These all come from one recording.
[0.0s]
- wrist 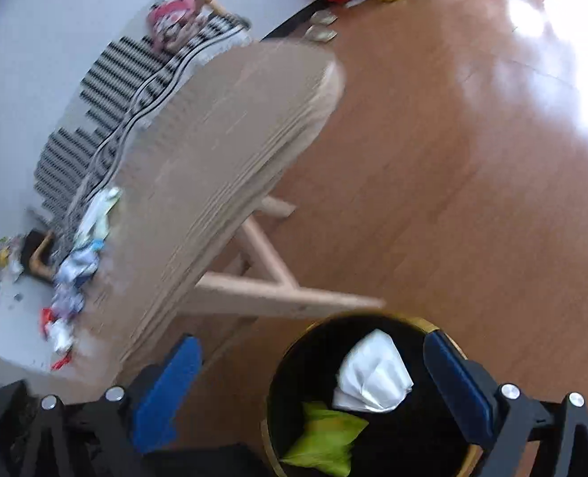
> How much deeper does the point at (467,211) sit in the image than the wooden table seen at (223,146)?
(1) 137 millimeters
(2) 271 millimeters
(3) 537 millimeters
2
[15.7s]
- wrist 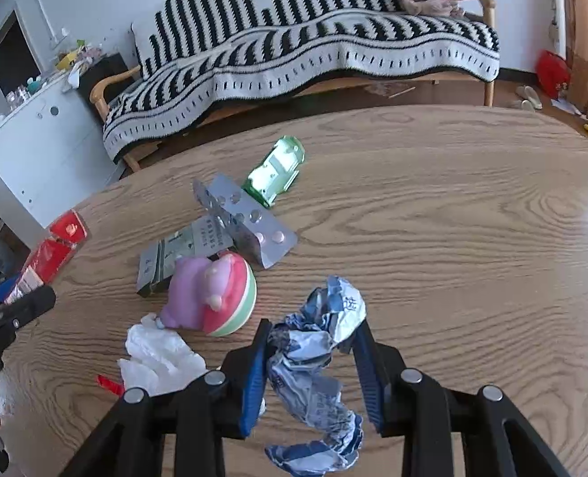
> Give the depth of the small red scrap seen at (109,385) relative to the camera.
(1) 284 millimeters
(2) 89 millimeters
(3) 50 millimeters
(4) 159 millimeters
4
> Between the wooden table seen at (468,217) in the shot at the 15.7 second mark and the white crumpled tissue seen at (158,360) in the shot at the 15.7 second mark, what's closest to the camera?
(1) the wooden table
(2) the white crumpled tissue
2
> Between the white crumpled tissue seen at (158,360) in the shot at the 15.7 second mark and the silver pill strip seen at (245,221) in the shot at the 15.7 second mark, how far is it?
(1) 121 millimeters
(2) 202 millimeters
1
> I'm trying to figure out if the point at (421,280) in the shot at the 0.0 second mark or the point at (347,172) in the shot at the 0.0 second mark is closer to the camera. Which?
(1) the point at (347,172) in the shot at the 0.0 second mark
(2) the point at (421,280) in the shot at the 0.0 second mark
2
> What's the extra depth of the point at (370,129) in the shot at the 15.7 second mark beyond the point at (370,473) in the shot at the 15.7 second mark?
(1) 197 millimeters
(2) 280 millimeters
1
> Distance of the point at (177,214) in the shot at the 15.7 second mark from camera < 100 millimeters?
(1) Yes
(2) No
2
